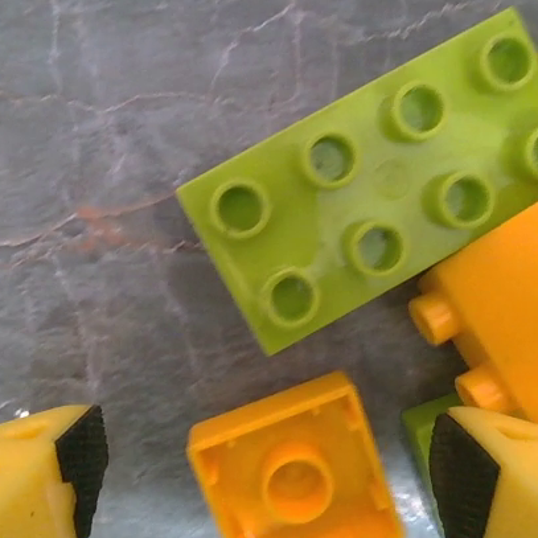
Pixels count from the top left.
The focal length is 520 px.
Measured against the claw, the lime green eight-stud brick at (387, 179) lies right.
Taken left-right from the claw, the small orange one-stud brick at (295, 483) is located 5 millimetres to the right.
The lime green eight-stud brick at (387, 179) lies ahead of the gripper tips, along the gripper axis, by 11 millimetres.
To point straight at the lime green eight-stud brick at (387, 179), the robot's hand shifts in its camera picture up.
